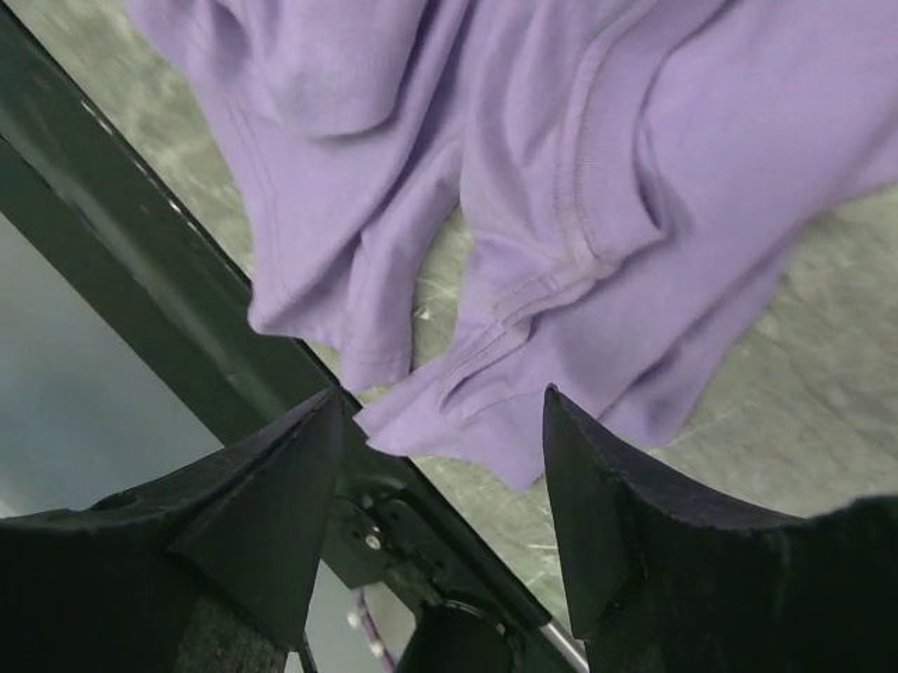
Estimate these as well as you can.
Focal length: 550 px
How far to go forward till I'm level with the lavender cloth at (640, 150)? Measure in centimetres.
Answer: 8.1
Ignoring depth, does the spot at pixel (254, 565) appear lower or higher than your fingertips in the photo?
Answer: lower
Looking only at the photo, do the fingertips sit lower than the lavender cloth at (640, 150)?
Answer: yes
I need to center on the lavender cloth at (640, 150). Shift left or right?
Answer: right
